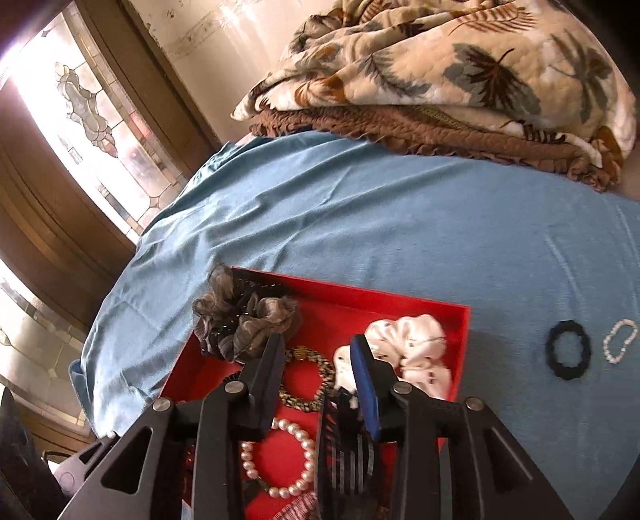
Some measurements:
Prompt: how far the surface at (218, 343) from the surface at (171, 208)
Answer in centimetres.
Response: 48.2 centimeters

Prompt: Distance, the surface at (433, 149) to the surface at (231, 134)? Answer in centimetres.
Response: 92.3 centimeters

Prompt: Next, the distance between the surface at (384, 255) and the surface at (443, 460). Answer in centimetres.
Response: 20.0 centimeters

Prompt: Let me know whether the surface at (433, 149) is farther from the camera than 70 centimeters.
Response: No

